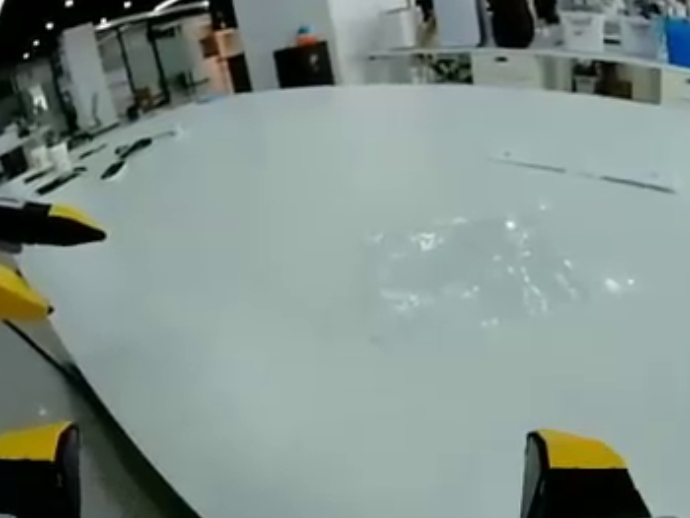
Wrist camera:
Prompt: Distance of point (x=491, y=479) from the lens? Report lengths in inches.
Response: 7.8 in.

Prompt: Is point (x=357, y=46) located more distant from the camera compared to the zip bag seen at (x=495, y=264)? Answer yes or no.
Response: Yes.

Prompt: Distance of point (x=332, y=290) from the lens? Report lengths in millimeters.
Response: 374 mm.

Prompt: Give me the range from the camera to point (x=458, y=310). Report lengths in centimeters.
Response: 32.6 cm.

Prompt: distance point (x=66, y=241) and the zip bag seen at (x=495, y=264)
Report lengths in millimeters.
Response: 363 mm.

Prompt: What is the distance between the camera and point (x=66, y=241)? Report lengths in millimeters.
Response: 257 mm.

